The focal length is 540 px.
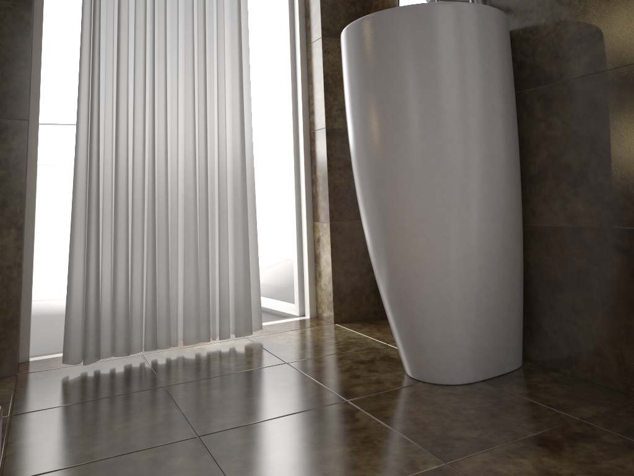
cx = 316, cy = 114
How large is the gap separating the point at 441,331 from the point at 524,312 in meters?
0.31

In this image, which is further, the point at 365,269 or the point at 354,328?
the point at 365,269

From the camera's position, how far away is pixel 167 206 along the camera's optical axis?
1681mm

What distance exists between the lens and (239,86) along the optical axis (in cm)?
185

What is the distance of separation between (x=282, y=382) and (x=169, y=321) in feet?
1.54

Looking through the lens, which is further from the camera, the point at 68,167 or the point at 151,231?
the point at 68,167

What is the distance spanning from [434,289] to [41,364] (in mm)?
1180

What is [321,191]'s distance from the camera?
2055 millimetres

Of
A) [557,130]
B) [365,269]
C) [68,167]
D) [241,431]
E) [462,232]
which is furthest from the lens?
[68,167]

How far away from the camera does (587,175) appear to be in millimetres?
1272

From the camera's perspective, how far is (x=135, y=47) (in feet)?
5.62

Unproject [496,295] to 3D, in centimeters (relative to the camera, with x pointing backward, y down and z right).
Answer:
(-127, 43, 43)

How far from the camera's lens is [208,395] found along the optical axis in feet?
4.13

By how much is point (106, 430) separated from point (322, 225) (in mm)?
1070

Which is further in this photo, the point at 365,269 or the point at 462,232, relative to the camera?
the point at 365,269

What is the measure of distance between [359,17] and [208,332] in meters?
1.30

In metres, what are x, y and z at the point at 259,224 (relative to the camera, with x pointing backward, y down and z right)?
(-2.39, 0.49, -0.26)

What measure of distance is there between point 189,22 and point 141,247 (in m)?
0.74

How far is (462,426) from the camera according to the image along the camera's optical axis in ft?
3.41

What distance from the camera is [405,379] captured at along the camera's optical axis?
1319 millimetres

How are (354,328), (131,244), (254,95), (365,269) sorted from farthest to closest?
(254,95), (365,269), (354,328), (131,244)

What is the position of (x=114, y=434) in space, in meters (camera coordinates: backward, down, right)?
(-1.07, 0.64, -0.40)

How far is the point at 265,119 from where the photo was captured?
2.41 metres
